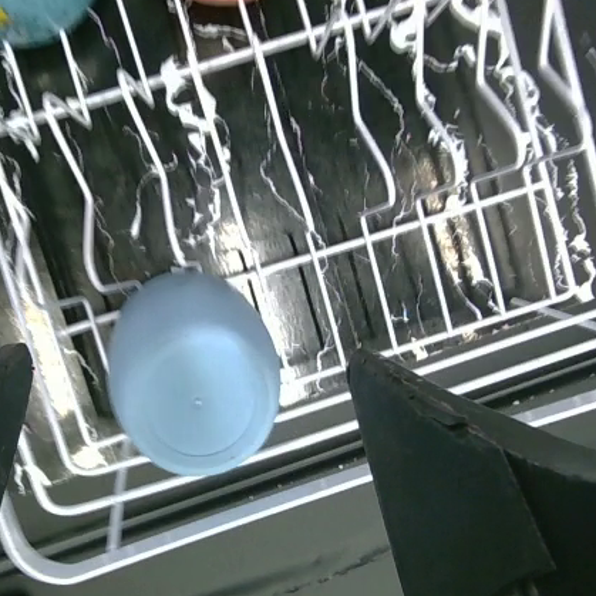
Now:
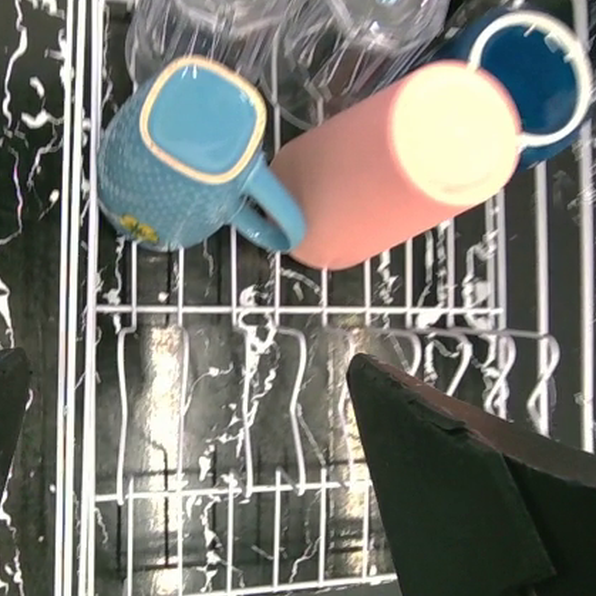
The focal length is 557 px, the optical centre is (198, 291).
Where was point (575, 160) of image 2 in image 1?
out of view
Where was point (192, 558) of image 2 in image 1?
hidden
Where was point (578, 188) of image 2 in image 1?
out of view
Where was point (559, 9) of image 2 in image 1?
out of view
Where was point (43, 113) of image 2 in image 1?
out of view
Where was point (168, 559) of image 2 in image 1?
hidden
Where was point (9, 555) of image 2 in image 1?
out of view
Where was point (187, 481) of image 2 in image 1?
hidden
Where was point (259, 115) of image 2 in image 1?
out of view
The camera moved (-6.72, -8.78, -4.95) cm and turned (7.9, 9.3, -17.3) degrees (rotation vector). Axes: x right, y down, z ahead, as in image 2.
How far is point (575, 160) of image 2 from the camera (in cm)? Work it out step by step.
In image 1: out of view, so can't triangulate
Estimated depth ≈ 42.3 cm
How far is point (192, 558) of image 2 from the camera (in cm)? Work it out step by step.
In image 1: hidden, so can't triangulate
Estimated depth ≈ 34.6 cm
